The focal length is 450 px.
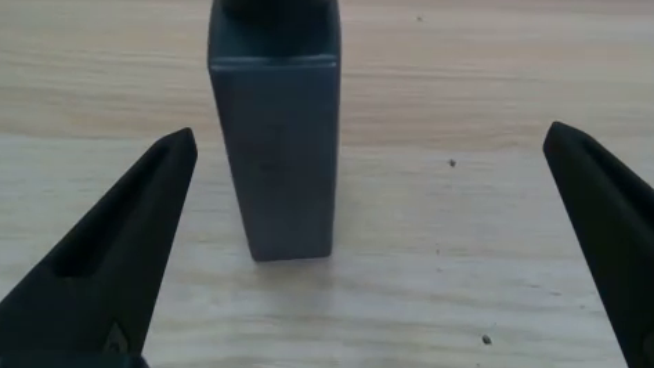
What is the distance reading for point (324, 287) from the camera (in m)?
0.193

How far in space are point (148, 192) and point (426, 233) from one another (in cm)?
14.2

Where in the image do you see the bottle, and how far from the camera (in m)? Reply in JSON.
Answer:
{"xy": [273, 119], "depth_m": 0.128}

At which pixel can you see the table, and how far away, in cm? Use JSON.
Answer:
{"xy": [480, 256], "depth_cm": 20.5}

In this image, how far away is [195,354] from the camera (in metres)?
0.175

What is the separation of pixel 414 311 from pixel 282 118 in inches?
4.16

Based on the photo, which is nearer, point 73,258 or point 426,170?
point 73,258

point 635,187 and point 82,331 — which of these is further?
point 635,187

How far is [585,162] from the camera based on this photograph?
104 mm

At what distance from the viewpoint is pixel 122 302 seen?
0.271 ft

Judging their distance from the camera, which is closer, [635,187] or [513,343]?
[635,187]

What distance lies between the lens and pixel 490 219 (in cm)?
21.6

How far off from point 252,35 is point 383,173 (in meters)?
0.126

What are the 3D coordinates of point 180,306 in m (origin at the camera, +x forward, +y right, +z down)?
(0.186, -0.058, 0.049)

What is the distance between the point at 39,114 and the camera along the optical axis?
0.821 feet

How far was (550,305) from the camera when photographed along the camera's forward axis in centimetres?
19.2

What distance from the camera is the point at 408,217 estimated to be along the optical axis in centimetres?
21.5

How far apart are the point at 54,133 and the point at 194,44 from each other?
0.326ft

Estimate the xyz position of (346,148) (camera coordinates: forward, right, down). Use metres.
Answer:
(0.238, 0.010, -0.019)
